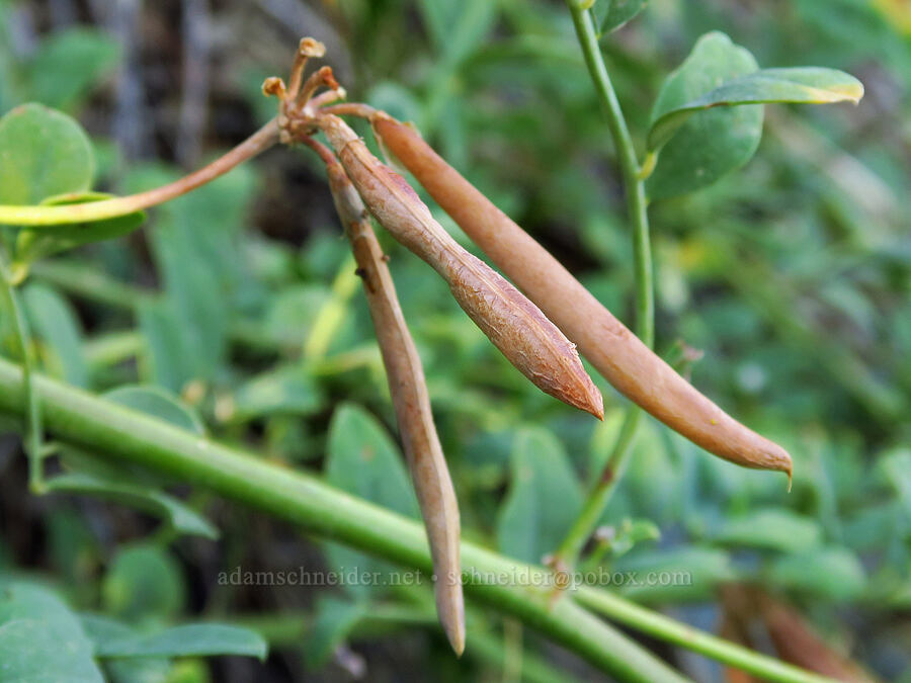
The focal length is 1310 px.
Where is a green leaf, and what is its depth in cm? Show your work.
Position in the image: (761, 93)
Endpoints: (652, 119), (856, 79)
Apparent size = √((856 - 652)² + (119 - 79)²) = 208 px
Physical size ≈ 1.2 cm
Depth = focal length · physical size / apparent size = 1310 · 1.2 / 208 = 7.6 cm
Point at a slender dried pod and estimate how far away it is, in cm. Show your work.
Position in the image: (406, 402)
Endpoints: (325, 147), (463, 649)
Apparent size = √((463 - 325)² + (649 - 147)²) = 521 px
Physical size ≈ 3.1 cm
Depth = focal length · physical size / apparent size = 1310 · 3.1 / 521 = 7.8 cm
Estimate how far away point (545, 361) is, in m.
0.064
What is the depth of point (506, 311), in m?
0.065
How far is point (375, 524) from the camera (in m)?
0.093
